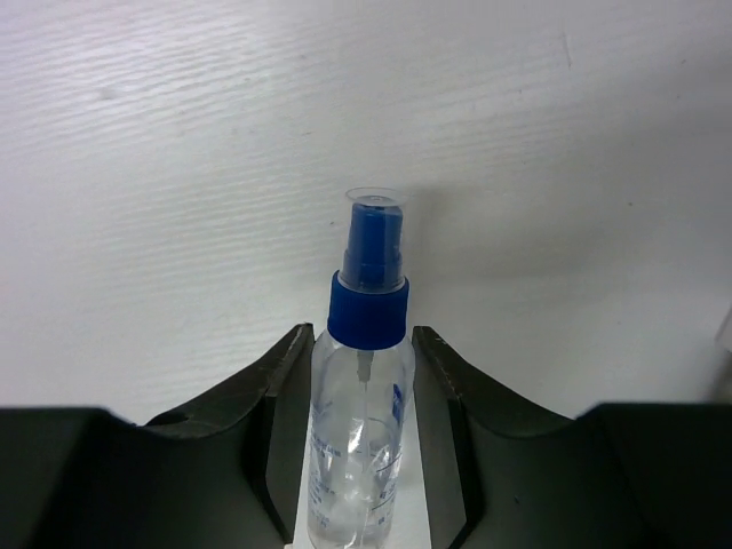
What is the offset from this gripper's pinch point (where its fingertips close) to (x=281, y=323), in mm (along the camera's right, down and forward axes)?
(-31, -1, 25)

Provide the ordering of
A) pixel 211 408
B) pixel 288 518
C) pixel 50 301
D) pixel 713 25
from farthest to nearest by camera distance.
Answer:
pixel 50 301
pixel 713 25
pixel 288 518
pixel 211 408

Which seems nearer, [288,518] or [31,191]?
[288,518]

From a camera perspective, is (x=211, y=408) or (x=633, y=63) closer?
(x=211, y=408)

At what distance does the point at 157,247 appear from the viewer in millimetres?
165

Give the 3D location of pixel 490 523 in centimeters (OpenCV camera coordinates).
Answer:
(1.8, 3.5, 6.2)

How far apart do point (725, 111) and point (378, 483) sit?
0.548ft

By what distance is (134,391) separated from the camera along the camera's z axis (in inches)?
7.28

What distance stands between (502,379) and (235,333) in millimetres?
108

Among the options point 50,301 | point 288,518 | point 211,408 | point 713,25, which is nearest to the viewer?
point 211,408

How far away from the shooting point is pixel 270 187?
15.7 centimetres

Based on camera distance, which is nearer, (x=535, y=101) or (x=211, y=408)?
(x=211, y=408)

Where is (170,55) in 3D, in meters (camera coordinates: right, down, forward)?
(-0.062, -0.070, 0.144)

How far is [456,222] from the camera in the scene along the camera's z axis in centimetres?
16.1

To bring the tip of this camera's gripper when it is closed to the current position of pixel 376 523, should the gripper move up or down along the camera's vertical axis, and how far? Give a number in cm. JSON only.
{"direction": "down", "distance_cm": 6.4}

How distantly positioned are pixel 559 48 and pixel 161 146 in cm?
13.5

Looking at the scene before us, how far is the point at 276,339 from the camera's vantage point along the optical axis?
17.6cm

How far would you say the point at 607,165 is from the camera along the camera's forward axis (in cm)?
15.3

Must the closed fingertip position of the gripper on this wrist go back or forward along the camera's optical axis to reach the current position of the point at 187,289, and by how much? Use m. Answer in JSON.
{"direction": "forward", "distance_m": 0.021}

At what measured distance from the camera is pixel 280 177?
156 millimetres

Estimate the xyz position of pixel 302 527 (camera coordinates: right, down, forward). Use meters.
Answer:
(-0.028, 0.119, 0.208)

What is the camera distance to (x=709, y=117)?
0.15m

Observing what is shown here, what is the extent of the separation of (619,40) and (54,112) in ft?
0.61

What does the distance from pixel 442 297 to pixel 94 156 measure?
0.13 m

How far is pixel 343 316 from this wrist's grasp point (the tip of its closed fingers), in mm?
28

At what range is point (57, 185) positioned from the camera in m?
0.16

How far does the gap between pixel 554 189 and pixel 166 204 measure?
0.448 feet
